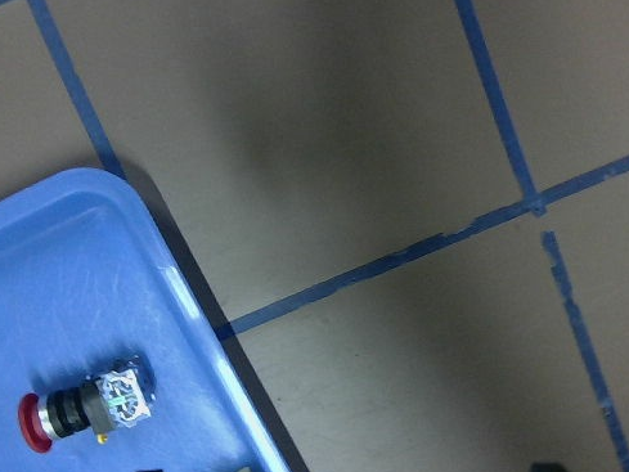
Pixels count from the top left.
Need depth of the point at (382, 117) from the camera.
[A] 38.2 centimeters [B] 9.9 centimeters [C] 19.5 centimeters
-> A
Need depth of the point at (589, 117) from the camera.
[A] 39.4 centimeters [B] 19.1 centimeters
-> A
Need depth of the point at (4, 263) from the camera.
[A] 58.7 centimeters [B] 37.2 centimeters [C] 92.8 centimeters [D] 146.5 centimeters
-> B
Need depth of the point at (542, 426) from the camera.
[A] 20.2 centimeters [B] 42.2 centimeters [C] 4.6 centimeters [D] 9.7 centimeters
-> B
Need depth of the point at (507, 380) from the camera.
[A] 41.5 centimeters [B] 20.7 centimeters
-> A
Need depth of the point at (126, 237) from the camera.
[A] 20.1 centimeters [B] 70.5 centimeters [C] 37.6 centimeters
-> C
